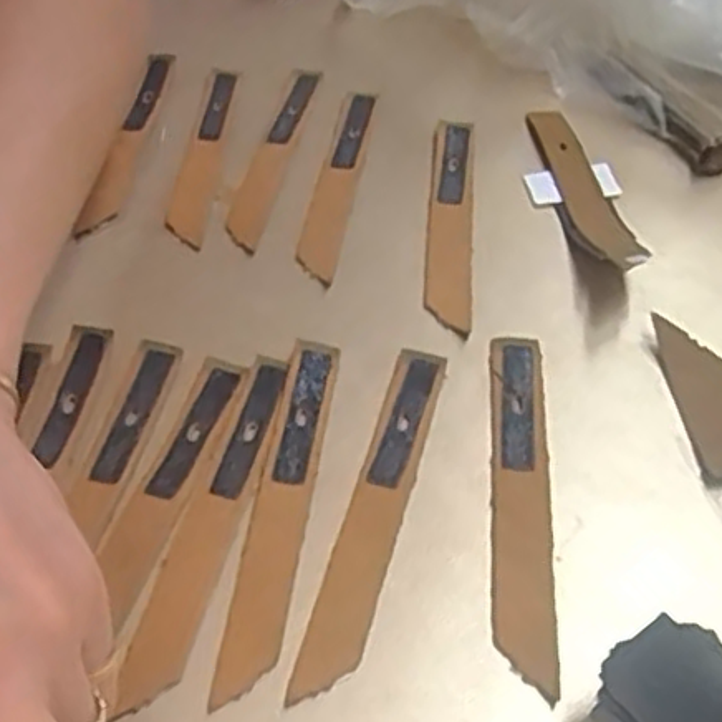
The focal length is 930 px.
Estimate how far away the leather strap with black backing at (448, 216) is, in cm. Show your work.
Edge pixels: (449, 121), (447, 327)
Physical size ≈ 8.1 cm
Size in the image = √((449 − 447)² + (327 − 121)²) = 206 px
Depth = focal length × physical size ÷ size in the image = 930 × 8.1 ÷ 206 = 36.6 cm
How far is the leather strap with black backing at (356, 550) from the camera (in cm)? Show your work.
Edge pixels: (431, 355), (315, 696)
Physical size ≈ 10.9 cm
Size in the image = √((431 − 315)² + (696 − 355)²) = 360 px
Depth = focal length × physical size ÷ size in the image = 930 × 10.9 ÷ 360 = 28.2 cm
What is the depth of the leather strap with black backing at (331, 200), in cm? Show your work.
Edge pixels: (359, 93), (311, 276)
Physical size ≈ 7.8 cm
Size in the image = √((359 − 311)² + (276 − 93)²) = 189 px
Depth = focal length × physical size ÷ size in the image = 930 × 7.8 ÷ 189 = 38.4 cm
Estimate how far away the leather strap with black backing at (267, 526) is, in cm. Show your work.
Edge pixels: (319, 344), (238, 699)
Physical size ≈ 11.1 cm
Size in the image = √((319 − 238)² + (699 − 344)²) = 364 px
Depth = focal length × physical size ÷ size in the image = 930 × 11.1 ÷ 364 = 28.4 cm
